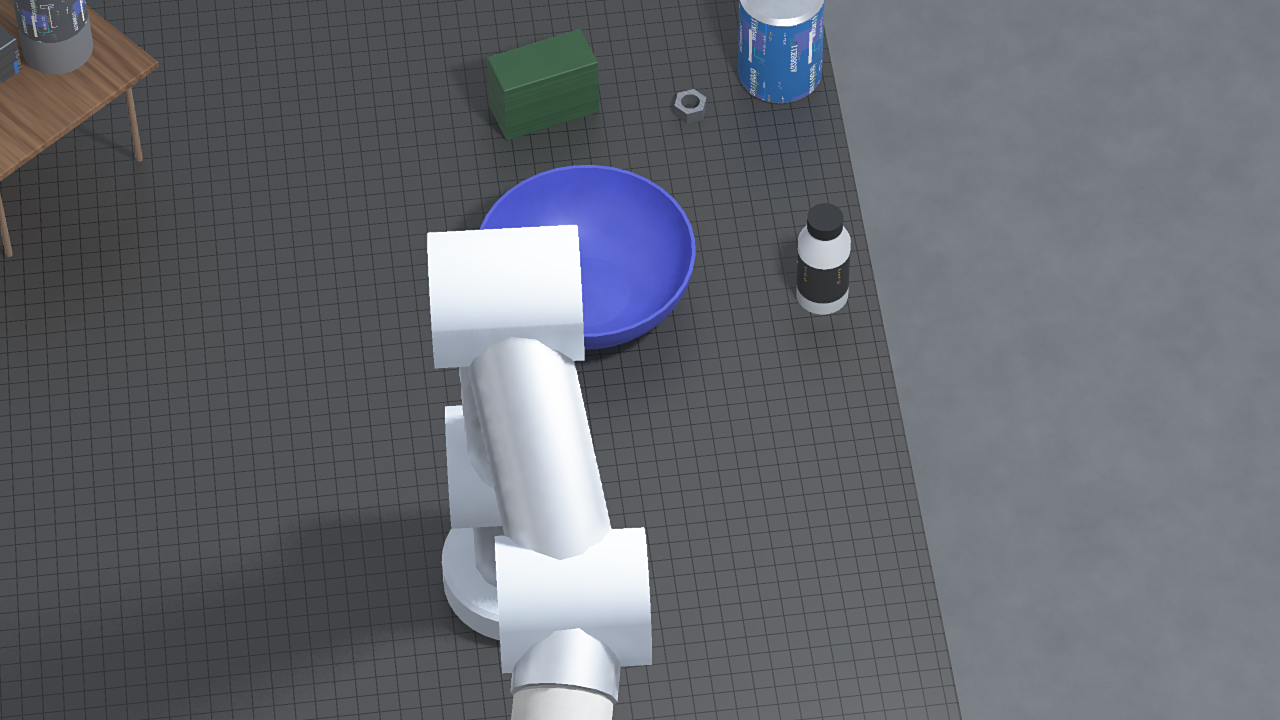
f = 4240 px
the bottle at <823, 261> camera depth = 3.53 m
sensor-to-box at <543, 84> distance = 3.67 m
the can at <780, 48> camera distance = 3.67 m
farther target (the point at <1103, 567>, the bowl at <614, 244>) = the point at <1103, 567>
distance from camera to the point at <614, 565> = 2.92 m
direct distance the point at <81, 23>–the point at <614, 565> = 0.89 m
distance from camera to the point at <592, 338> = 3.50 m
